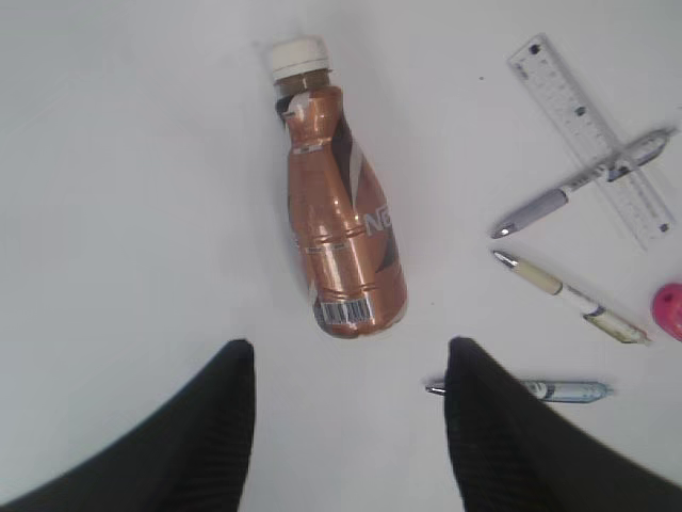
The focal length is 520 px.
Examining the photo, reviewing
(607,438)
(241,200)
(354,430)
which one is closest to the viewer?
(241,200)

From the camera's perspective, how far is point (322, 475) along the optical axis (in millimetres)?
369

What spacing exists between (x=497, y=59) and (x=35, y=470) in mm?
389

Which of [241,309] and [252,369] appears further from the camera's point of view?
[241,309]

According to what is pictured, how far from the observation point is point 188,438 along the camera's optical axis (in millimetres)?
78

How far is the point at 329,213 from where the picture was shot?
0.276m

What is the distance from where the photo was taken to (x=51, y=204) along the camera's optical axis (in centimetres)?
30.1

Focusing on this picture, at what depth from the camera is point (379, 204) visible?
0.288 meters

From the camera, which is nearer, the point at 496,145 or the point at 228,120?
the point at 228,120

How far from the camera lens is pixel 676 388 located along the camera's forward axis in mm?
409

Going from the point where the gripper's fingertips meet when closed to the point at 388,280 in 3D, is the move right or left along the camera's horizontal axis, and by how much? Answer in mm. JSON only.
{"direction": "right", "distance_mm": 24}

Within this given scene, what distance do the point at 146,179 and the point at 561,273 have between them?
282 mm

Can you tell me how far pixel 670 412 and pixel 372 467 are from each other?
240mm

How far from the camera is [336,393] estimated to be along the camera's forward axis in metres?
0.358

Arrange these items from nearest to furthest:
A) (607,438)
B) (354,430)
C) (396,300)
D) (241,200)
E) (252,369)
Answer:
(252,369) → (396,300) → (241,200) → (354,430) → (607,438)

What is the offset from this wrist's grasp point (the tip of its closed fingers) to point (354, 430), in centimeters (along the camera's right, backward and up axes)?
(0.6, -24.5, -10.2)

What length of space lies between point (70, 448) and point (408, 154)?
28.2cm

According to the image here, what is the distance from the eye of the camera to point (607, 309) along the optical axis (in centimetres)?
38.2

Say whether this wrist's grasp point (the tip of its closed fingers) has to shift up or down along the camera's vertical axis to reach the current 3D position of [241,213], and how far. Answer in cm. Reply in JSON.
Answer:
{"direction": "up", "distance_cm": 4.7}

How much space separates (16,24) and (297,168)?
6.60 inches

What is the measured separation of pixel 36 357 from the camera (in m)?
0.317

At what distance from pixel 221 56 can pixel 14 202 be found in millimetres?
142

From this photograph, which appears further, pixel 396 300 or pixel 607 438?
pixel 607 438

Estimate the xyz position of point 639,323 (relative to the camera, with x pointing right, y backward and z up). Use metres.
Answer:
(0.220, -0.391, -0.063)

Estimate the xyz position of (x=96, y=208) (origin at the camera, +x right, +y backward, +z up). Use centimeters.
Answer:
(-14.2, -30.6, 1.7)

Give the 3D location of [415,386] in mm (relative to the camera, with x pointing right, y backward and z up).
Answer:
(51, -367, -104)

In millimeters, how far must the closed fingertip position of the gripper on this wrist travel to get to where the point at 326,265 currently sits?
165
